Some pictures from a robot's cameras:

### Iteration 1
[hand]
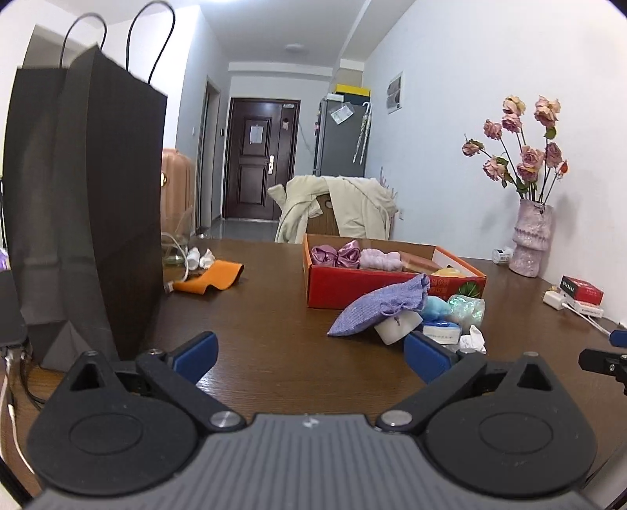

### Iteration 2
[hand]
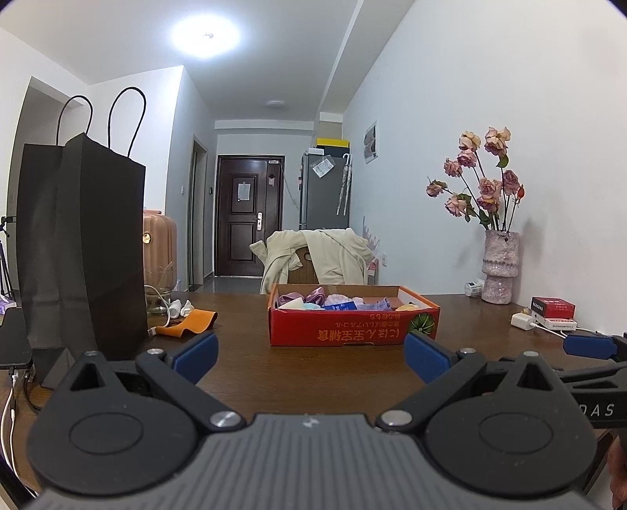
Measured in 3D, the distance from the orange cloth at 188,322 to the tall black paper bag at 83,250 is 33.7 cm.
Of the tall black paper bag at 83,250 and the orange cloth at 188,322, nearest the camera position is the tall black paper bag.
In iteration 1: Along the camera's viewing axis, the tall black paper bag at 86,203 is 18.2 cm out.
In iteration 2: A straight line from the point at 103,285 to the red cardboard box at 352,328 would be 40.5 cm long.
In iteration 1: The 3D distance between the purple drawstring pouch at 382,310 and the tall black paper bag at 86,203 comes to 33.0 cm.
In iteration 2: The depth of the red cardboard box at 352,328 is 50.7 cm.
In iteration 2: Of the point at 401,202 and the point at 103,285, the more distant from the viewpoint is the point at 401,202.
